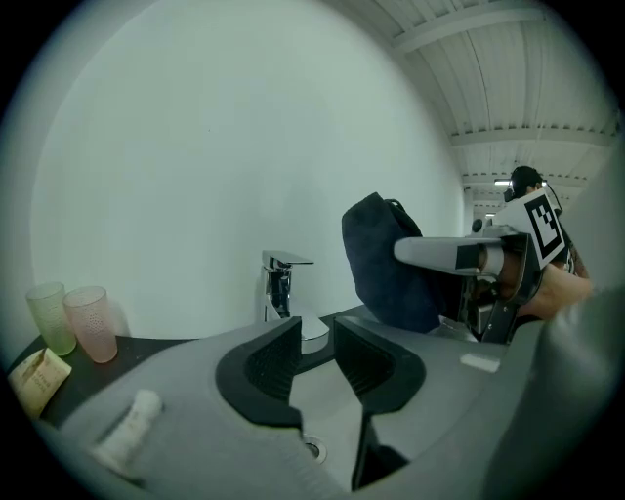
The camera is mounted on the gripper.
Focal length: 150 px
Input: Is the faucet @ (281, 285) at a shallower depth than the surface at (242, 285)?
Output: yes
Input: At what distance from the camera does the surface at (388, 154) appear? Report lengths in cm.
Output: 48.3
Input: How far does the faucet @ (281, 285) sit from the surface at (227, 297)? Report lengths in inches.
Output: 4.6
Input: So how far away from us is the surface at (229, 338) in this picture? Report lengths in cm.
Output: 6.9
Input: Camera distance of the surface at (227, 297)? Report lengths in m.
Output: 0.241
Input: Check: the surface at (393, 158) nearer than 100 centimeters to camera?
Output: yes
